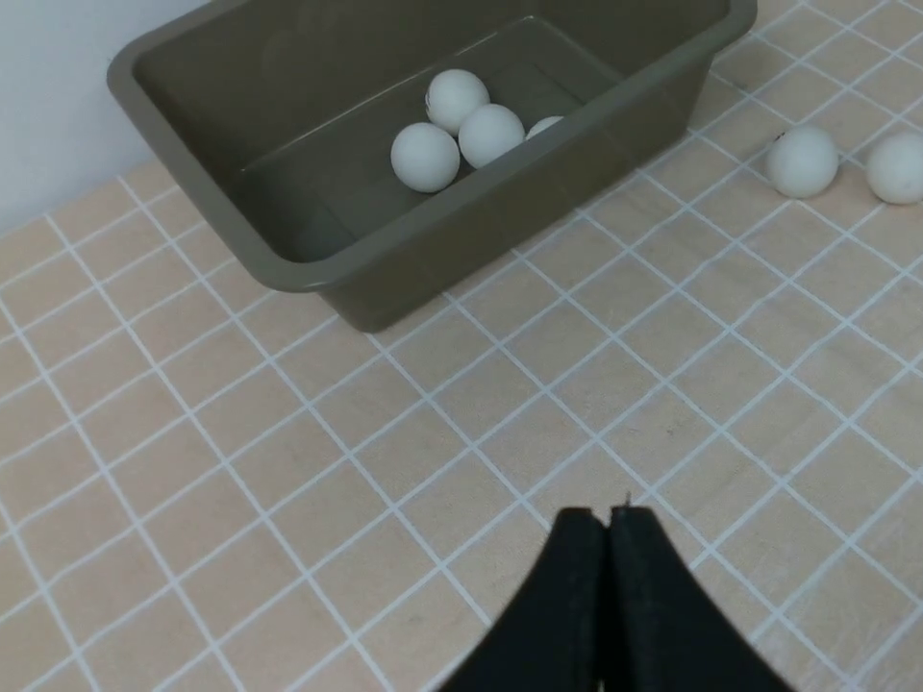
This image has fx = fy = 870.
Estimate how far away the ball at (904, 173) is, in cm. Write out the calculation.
True span ≈ 3.9 cm
Opposite edges: (904, 133), (904, 204)
Span in the image = 204 - 133 = 71 px
Depth = focal length · true span / span in the image = 870 · 3.9 / 71 = 47.8 cm
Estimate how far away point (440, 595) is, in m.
0.389
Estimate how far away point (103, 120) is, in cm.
54.1
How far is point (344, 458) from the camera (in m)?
0.431
